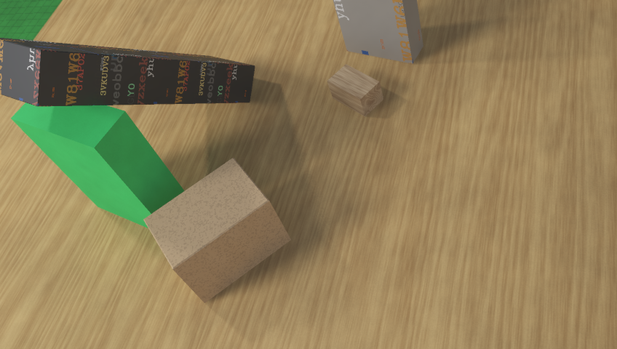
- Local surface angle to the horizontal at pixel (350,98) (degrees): 89
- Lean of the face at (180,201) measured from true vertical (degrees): 90
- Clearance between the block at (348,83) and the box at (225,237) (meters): 0.109
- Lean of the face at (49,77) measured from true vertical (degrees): 0
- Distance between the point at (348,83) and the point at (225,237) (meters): 0.171
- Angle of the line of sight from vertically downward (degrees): 40
